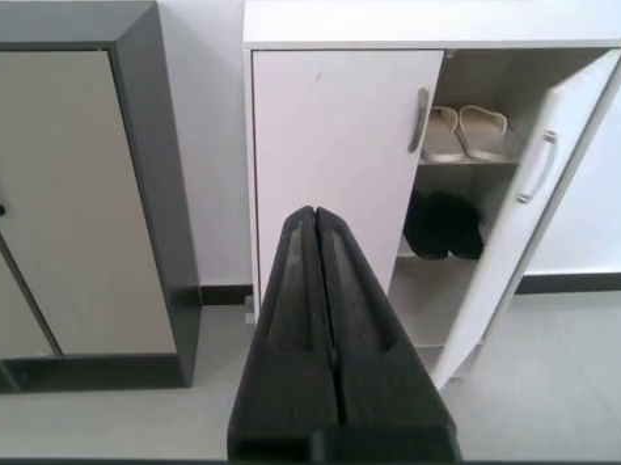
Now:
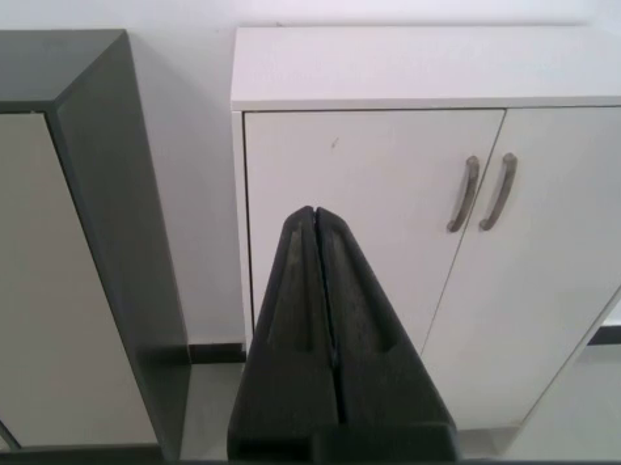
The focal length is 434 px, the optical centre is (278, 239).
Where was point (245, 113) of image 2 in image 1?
[253, 51]
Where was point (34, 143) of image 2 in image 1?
[100, 75]
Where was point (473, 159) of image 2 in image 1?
[423, 90]
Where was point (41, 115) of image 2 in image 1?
[105, 53]
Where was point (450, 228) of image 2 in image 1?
[409, 149]
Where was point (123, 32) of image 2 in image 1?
[154, 2]
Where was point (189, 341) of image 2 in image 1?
[200, 282]
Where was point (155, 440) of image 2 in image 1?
[175, 351]
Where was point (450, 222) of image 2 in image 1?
[408, 143]
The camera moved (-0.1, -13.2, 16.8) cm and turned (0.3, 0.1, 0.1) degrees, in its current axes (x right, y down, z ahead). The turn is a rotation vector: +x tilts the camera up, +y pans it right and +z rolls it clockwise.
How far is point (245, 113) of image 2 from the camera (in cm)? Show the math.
Same point in image 1: (253, 51)
Lens distortion: small
Without the rotation = (253, 51) rotated by (-0.3, -0.1, -0.1) degrees = (252, 54)
Shift in y = 54 - 113 = -59 px
Pixels from centre = 54 - 239 = -185 px
Depth = (focal length × move down - pixels from centre × move ahead) / shift = (434 × (-13.2) - (-185) × 16.8) / (-59) = (-5728.8 - (-3108)) / (-59) = -2620.8 / (-59) = 44.4 cm
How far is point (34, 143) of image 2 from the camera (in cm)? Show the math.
Same point in image 1: (100, 75)
Lens distortion: small
Without the rotation = (100, 75) rotated by (-0.3, -0.1, -0.1) degrees = (99, 78)
Shift in x = 99 - 34 = 65 px
Pixels from centre = 99 - 278 = -179 px
Depth = (focal length × move right - pixels from centre × move ahead) / shift = (434 × (-0.1) - (-179) × 16.8) / 65 = (-43.4 - (-3007.2)) / 65 = 2963.8 / 65 = 45.6 cm
